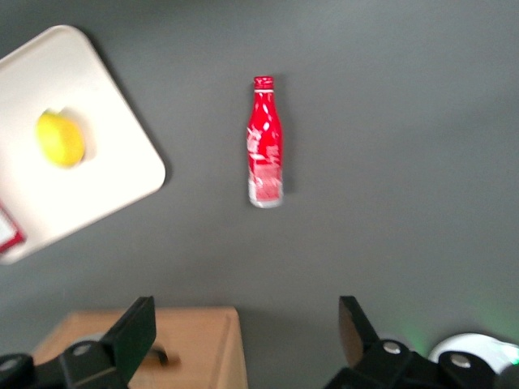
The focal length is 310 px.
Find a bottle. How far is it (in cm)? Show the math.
Location: (263, 130)
Edges: (264, 76), (264, 207)
Apparent size = 207 - 76 = 131 px
Real size ~ 18.8 cm
Depth = focal length * real size / apparent size = 310 * 18.8 / 131 = 44.5 cm
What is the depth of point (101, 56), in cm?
44.2
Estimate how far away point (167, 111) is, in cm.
46.7
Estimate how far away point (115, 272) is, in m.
0.56
